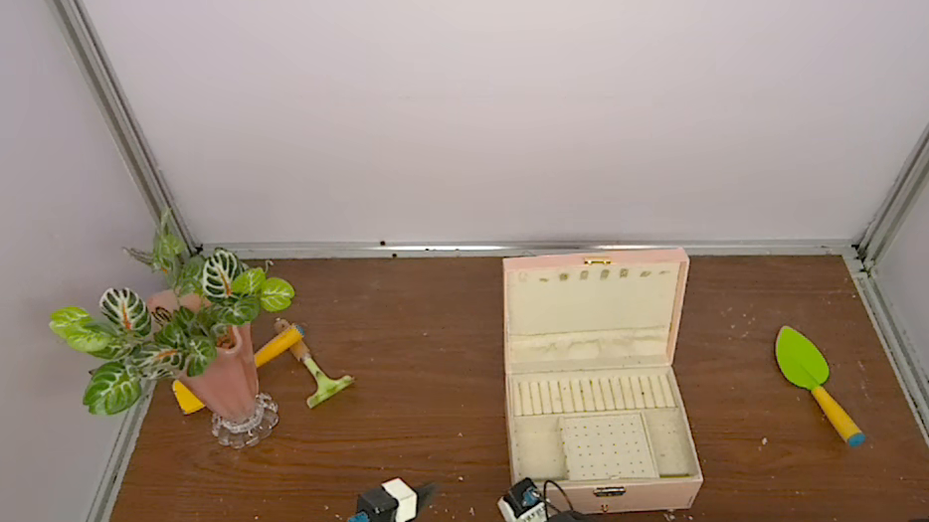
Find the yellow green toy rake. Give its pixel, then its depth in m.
(326, 387), 1.056 m
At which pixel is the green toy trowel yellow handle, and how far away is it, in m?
(800, 360), 1.091 m
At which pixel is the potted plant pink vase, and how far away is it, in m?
(195, 329), 0.874 m
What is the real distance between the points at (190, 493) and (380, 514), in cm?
44.7
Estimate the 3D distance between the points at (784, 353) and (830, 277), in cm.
20.8
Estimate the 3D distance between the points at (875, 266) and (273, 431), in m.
1.045
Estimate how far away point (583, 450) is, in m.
0.911
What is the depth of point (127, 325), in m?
0.805
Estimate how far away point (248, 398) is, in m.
0.951
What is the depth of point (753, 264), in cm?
122.5
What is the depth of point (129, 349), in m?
0.766
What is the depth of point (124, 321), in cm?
80.4
